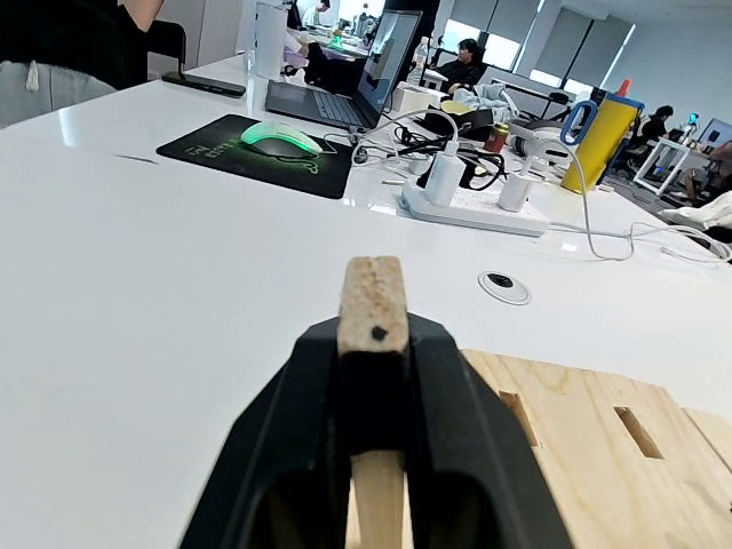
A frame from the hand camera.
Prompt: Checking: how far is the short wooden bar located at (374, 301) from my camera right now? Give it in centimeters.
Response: 7.5 centimeters

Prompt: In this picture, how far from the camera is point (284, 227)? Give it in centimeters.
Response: 37.2 centimeters

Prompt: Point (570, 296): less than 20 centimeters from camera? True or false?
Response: False

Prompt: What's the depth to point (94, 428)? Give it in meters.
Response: 0.170 meters

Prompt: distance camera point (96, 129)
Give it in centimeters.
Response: 45.4 centimeters

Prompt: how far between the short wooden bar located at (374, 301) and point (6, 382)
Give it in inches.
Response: 8.6 inches

